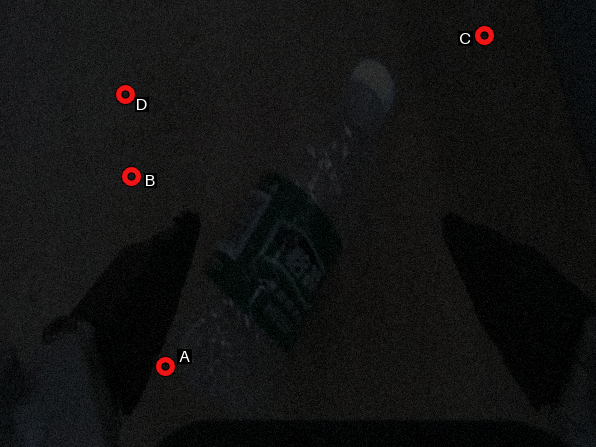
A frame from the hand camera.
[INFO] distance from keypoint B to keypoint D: 5.0 centimetres
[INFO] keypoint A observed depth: 19.0 centimetres
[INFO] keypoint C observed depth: 24.5 centimetres
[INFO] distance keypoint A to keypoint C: 30.3 centimetres
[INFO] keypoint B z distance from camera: 21.2 centimetres
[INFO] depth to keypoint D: 22.3 centimetres
